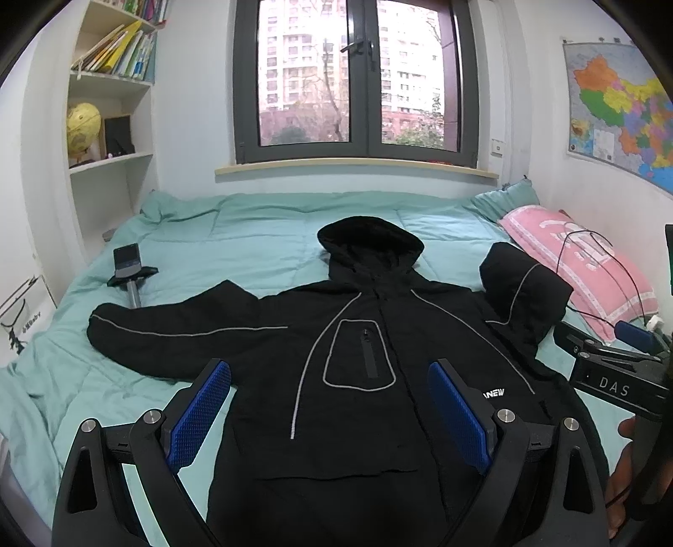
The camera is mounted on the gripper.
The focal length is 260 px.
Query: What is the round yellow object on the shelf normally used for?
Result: It looks like a globe, which is used for learning where places are in the world.
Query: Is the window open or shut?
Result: Shut
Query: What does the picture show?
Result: A black hooded jacket is spread out on a bed with pale green bedding, with gripper jaws in front, a window behind, shelves on the left and a map on the right wall.
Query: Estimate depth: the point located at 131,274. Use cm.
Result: The point located at 131,274 sits about 56.4 cm away.
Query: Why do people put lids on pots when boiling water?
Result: A lid traps heat and steam, so the water boils faster.
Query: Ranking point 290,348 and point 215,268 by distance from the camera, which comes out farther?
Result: It would be point 215,268.
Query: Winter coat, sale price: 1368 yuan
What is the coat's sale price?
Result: 1368 yuan
